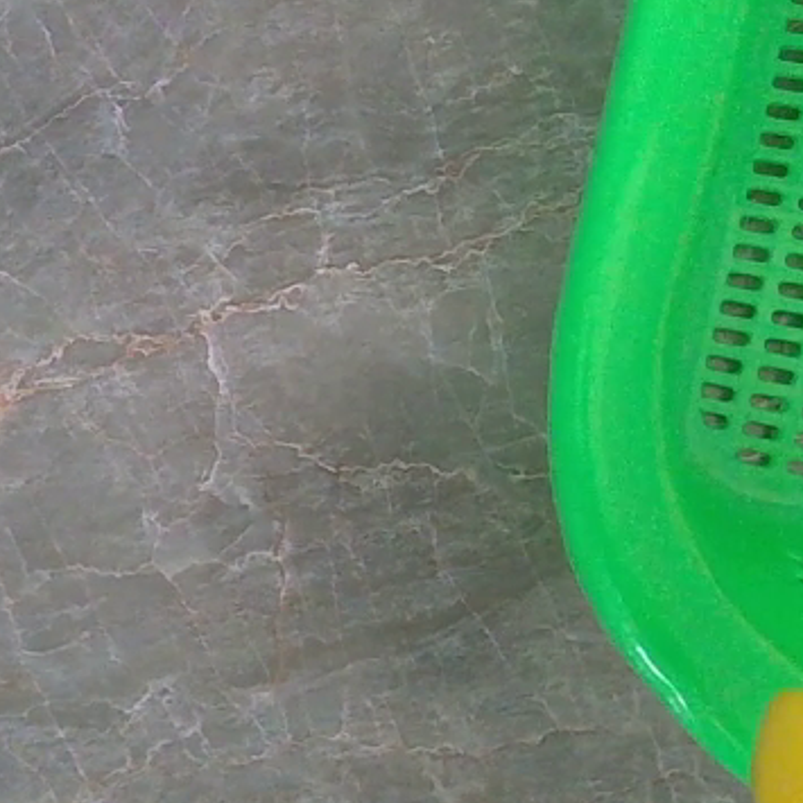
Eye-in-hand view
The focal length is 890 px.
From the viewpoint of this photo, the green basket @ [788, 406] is 20cm away.
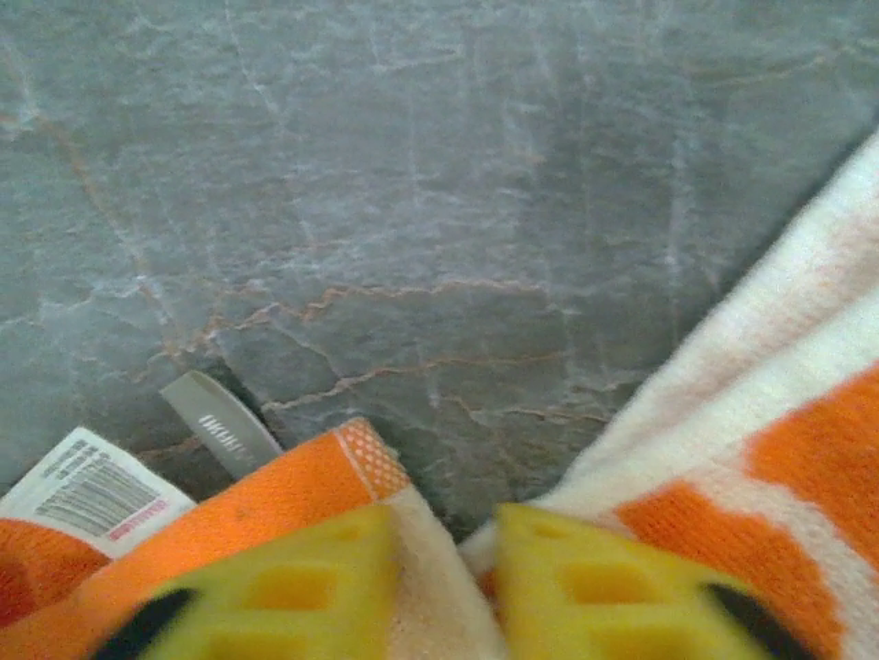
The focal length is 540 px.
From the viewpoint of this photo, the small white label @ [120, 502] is 11cm away.
